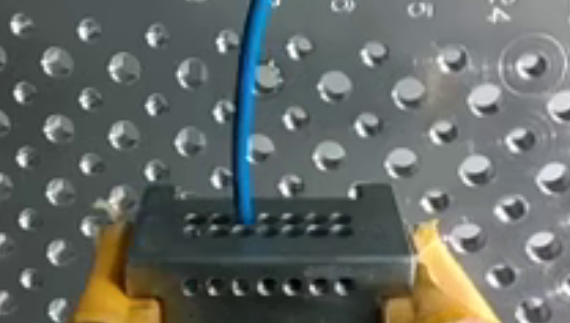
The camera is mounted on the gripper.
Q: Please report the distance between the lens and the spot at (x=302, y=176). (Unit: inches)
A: Approx. 9.2 inches.
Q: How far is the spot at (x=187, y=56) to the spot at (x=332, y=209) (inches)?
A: Approx. 4.3 inches.
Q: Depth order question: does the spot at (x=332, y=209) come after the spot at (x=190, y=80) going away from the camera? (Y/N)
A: N.
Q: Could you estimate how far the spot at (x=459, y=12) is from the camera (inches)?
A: Approx. 8.4 inches.
